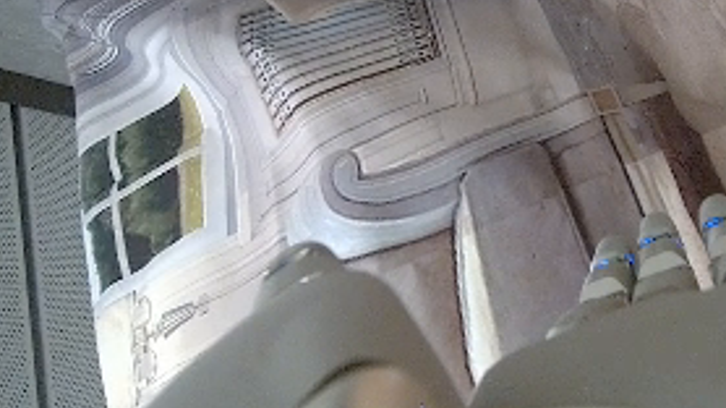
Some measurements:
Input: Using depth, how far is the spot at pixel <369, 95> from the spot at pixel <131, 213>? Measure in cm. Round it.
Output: approx. 33 centimetres
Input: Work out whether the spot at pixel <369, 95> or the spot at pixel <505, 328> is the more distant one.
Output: the spot at pixel <369, 95>
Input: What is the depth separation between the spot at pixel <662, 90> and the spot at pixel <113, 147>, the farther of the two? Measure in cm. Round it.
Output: approx. 35 centimetres
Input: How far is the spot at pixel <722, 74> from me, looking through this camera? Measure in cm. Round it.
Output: approx. 43 centimetres
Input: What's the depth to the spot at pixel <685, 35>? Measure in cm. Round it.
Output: approx. 46 centimetres
